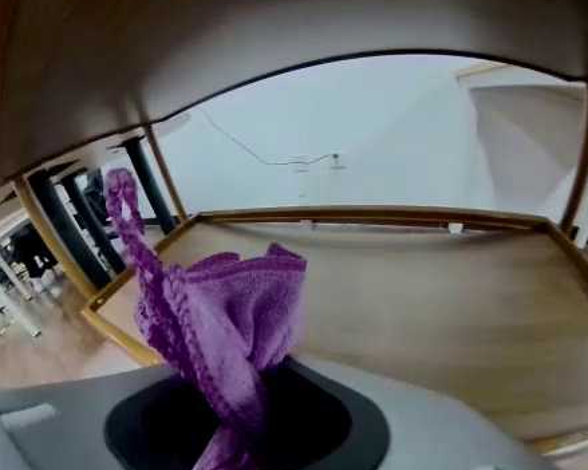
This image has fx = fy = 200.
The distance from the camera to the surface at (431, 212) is 27.8 centimetres.
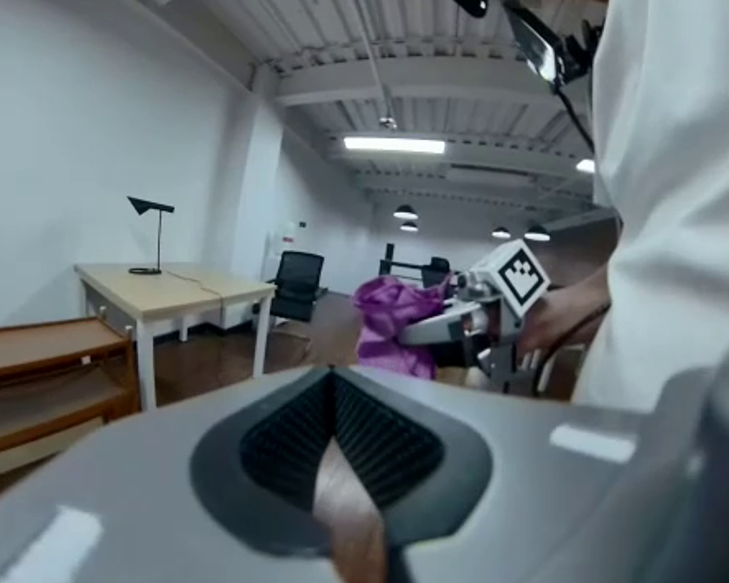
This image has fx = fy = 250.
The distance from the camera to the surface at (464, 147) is 320.3 centimetres.
